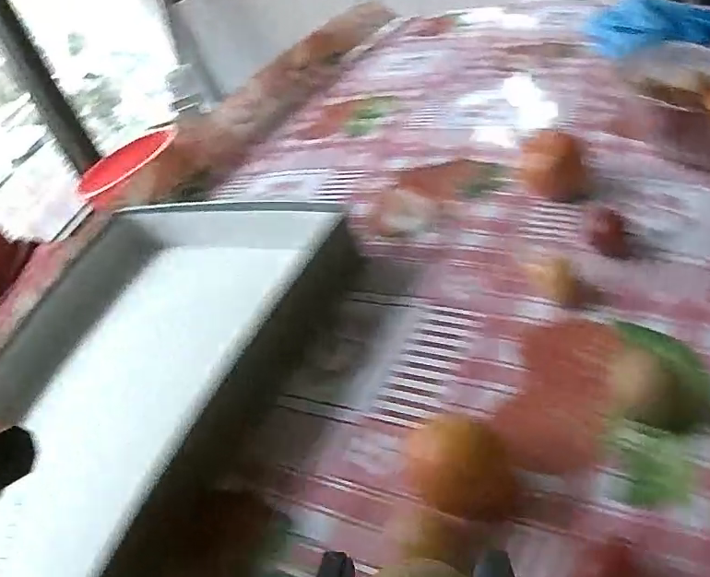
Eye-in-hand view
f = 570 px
the surface at column 691, row 504 camera depth: 155 millimetres.
which farther the surface at column 229, row 220 or the surface at column 296, row 314: The surface at column 229, row 220.
the surface at column 229, row 220 to the surface at column 248, row 524 dist: 203 millimetres.
deeper of the surface at column 248, row 524 and the surface at column 644, row 571: The surface at column 248, row 524.
camera-to-surface at column 583, row 202 distance: 293 millimetres.
straight-line distance the surface at column 677, row 570 to the surface at column 296, row 314: 195 millimetres.
the surface at column 677, row 570 observed depth: 141 millimetres.
